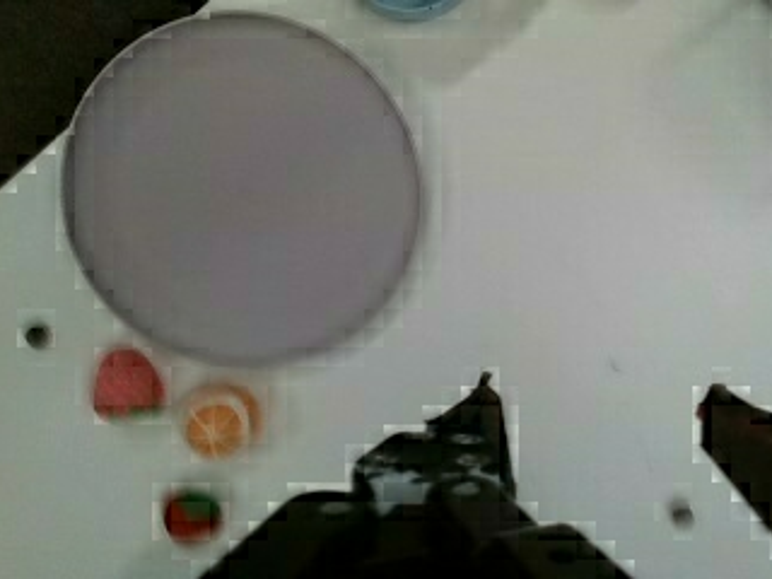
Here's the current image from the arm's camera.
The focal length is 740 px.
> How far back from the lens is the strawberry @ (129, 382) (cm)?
Approximately 53 centimeters.
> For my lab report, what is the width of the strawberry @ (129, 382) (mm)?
roughly 46 millimeters
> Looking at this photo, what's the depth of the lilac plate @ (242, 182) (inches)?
The depth is 20 inches.
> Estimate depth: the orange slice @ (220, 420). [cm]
Close to 52 centimeters.
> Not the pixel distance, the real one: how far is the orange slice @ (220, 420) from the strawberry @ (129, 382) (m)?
0.07 meters
